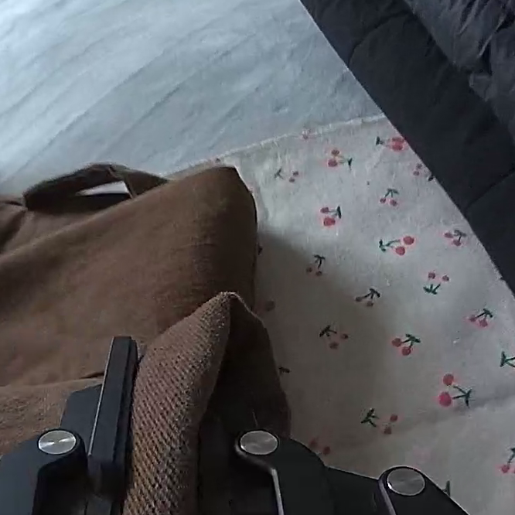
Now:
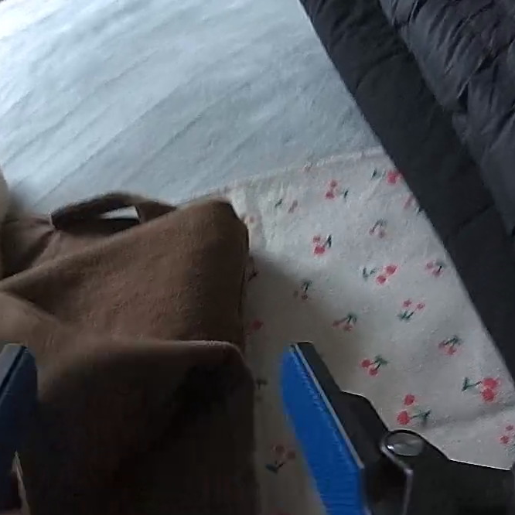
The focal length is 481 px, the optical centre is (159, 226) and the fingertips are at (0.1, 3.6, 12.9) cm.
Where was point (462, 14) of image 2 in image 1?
out of view
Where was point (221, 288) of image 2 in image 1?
[235, 259]
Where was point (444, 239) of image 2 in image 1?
[460, 207]
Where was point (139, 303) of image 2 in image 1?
[138, 279]
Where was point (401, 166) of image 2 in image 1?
[406, 133]
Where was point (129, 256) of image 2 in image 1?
[122, 230]
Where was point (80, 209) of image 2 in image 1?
[57, 184]
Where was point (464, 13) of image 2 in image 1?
out of view
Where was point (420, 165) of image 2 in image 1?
[427, 131]
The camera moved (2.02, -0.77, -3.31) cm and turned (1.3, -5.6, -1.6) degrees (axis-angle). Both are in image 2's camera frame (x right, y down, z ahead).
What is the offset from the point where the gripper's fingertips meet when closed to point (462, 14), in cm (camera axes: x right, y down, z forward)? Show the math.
Match in image 1: out of view, so can't triangulate
Estimated depth ≈ 20.1 cm
Right of the camera ≈ 16.3 cm
Down from the camera ≈ -11.4 cm
Offset = (right, down, depth) - fingertips = (16.3, -11.4, 20.1) - (0.1, 3.6, 12.9) = (16.2, -15.0, 7.2) cm
Between the fingers? no
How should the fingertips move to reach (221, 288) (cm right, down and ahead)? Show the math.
Match in image 1: (235, 259)
Lens distortion: small
With the camera's turn undone = (235, 259) rotated by (-1.3, 5.6, 1.6) degrees = (283, 274)
Parallax in x = 283 - 221 = 62 px
Pixels from centre = 283 - 159 = 124 px
Depth = (focal length · move right - pixels from centre · move ahead) / parallax = (481 · 2.02 - 124 · (-3.31)) / 62 = (971.62 - (-410.44)) / 62 = 1382.06 / 62 = 22.3 cm
Right of the camera = (x - centre x) · depth / focal length = (221 - 159) · 22.3 / 481 = 2.9 cm
Down from the camera = (y - centre y) · depth / focal length = (288 - 226) · 22.3 / 481 = 2.9 cm
Offset = (right, down, depth) - fingertips = (2.9, 2.9, 22.3) - (0.1, 3.6, 12.9) = (2.8, -0.7, 9.4) cm
Between the fingers? no
